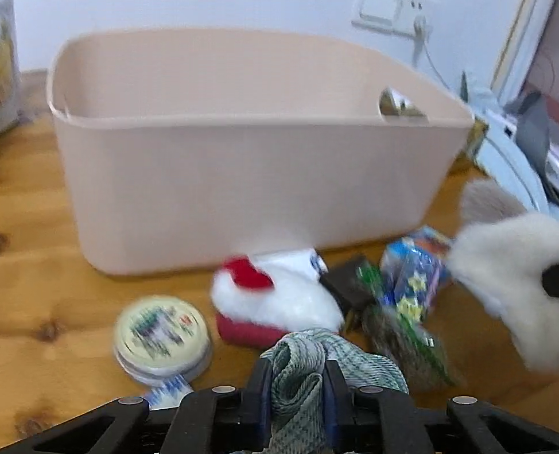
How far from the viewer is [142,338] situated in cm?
21.2

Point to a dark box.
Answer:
(348, 288)

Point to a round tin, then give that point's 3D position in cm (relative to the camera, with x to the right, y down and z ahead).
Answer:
(162, 340), at (-6.2, 5.9, 21.4)

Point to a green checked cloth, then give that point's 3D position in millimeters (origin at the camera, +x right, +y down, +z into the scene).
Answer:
(299,380), at (6, 50, 133)

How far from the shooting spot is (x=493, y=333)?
28.5 cm

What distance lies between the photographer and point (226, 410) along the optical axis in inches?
3.74

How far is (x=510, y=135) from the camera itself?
2.031 feet

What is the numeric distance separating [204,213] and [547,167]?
1.900ft

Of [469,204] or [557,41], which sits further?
[557,41]

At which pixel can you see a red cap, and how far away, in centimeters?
[271,299], 21.6 centimeters

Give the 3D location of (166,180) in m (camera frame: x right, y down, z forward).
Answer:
(-0.059, -0.025, 0.218)

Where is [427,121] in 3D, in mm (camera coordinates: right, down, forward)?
(93, -68, 256)

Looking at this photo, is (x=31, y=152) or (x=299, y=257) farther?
(x=31, y=152)

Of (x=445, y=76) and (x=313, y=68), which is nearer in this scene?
(x=313, y=68)

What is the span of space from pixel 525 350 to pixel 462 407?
0.510 ft

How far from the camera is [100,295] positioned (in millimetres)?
255

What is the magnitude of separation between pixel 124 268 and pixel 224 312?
81 mm

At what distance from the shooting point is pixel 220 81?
39.5cm

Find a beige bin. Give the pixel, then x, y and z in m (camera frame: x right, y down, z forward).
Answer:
[242,144], at (-0.019, -0.042, 0.218)

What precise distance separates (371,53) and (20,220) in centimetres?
35.9

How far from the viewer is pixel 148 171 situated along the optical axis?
21.1 cm

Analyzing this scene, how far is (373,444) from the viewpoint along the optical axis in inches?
3.54
